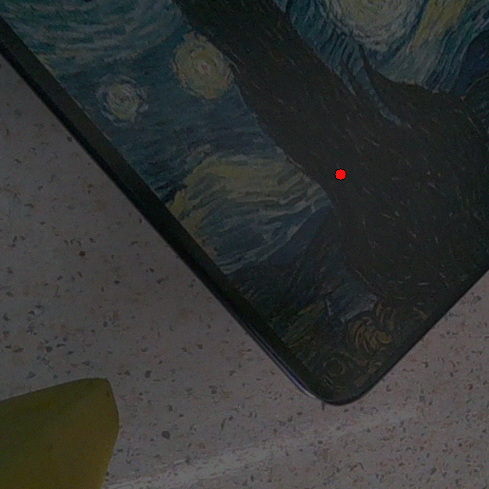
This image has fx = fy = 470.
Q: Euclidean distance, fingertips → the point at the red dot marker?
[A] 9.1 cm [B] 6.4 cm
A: B
